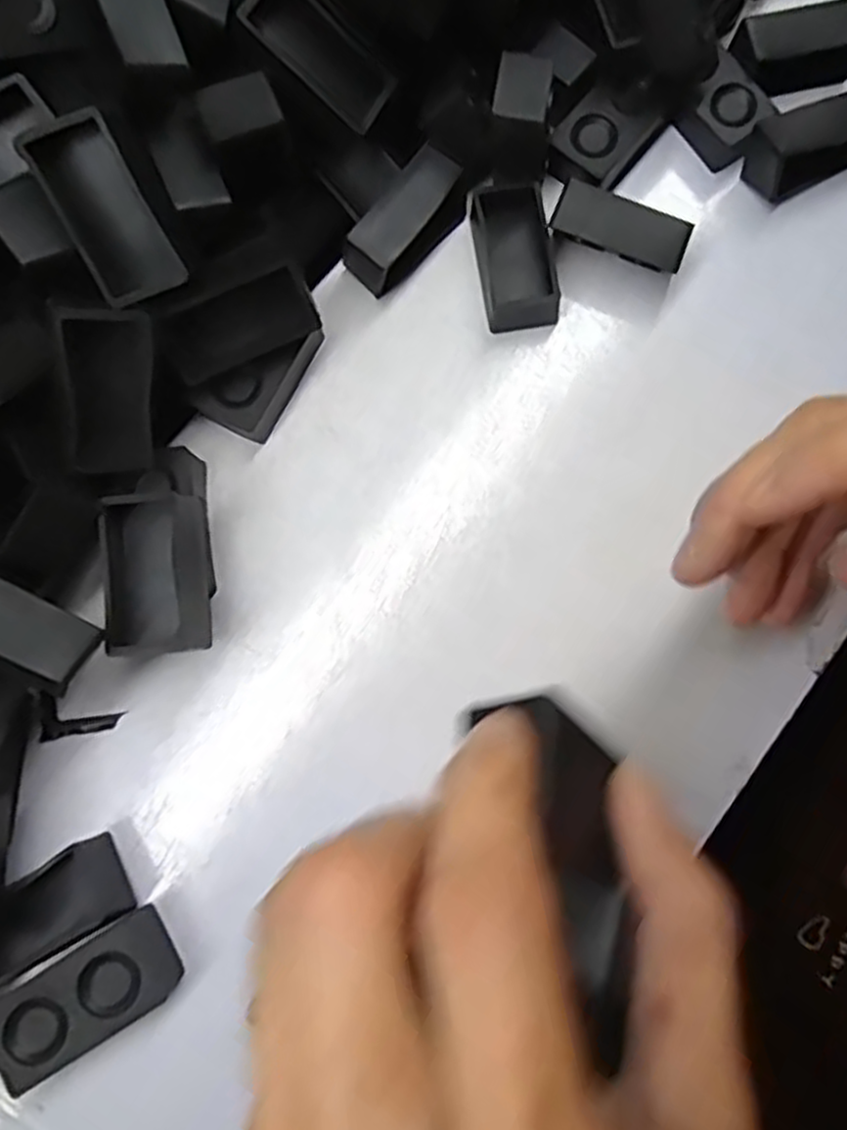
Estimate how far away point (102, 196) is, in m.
0.18
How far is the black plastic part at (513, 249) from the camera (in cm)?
24.5
